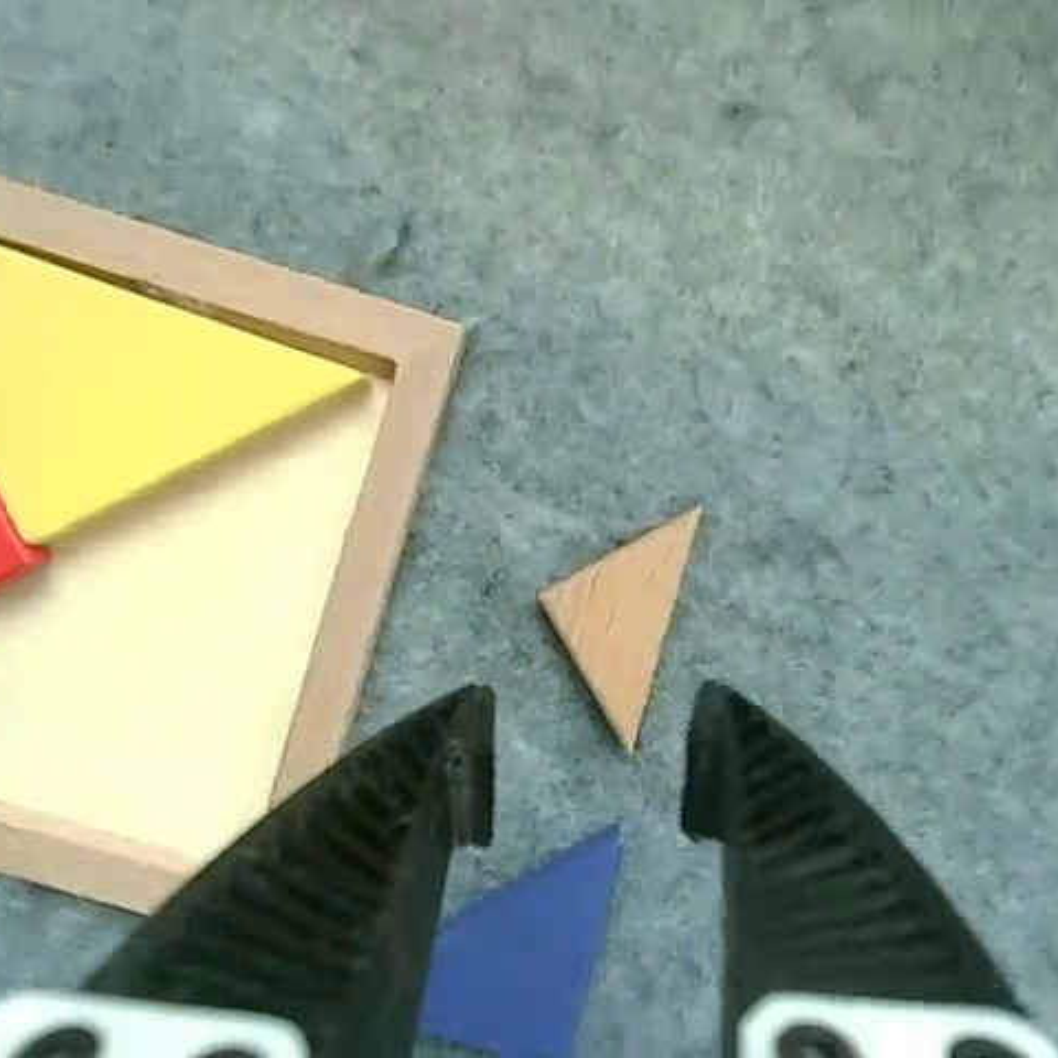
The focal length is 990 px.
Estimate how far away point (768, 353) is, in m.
0.187
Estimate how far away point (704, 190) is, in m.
0.186
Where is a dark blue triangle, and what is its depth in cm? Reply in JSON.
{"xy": [525, 951], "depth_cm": 18.2}
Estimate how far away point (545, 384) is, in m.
0.186
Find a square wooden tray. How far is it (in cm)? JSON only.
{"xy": [408, 430], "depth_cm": 17.8}
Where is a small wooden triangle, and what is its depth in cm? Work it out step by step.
Position in the image: (624, 620)
Opposite edges: (541, 594), (669, 630)
Size in the image = √((669 - 541)² + (630 - 594)²) = 133 px
Physical size ≈ 2.4 cm
Depth = focal length · physical size / size in the image = 990 · 2.4 / 133 = 17.9 cm
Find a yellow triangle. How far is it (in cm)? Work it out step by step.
Position in the image: (76, 364)
Opposite edges: (20, 535), (109, 286)
Size in the image = √((109 - 20)² + (535 - 286)²) = 264 px
Physical size ≈ 4.7 cm
Depth = focal length · physical size / size in the image = 990 · 4.7 / 264 = 17.6 cm
